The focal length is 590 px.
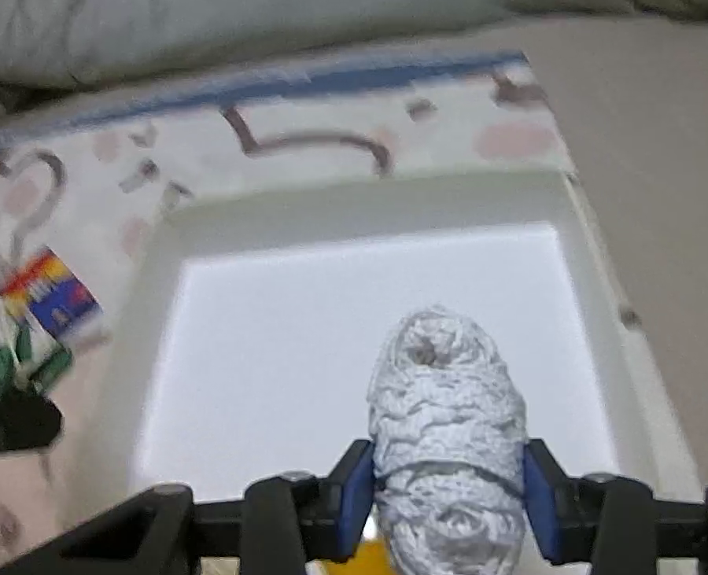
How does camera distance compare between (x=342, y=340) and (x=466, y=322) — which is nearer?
(x=466, y=322)

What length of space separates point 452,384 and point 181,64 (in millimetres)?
663

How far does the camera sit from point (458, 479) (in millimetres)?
115

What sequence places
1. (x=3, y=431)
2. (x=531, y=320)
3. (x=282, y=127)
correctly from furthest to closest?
(x=282, y=127)
(x=531, y=320)
(x=3, y=431)

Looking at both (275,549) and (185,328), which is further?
(185,328)

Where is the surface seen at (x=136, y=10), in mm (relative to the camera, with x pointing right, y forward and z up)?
(-289, 648, 348)

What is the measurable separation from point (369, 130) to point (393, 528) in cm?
41.2

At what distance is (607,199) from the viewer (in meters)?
0.413

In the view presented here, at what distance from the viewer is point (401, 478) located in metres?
0.120

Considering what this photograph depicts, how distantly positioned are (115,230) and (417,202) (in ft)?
0.854

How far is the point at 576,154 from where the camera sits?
0.453m

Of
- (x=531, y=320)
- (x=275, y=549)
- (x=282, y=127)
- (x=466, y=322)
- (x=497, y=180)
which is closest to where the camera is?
(x=275, y=549)

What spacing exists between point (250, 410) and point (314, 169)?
0.222 meters

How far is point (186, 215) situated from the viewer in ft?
1.277

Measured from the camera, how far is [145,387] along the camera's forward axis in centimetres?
34.1

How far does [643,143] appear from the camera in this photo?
0.453 m

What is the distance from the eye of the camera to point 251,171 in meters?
0.479

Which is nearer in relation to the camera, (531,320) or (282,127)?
(531,320)

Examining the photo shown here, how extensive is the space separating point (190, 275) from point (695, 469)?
0.348 m

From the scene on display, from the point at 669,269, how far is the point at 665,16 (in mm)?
488

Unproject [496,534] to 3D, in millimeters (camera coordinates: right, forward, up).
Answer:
(28, 109, -51)

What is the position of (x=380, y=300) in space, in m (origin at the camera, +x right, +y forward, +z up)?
(0.016, 0.361, -0.008)

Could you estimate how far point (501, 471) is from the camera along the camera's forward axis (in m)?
0.115
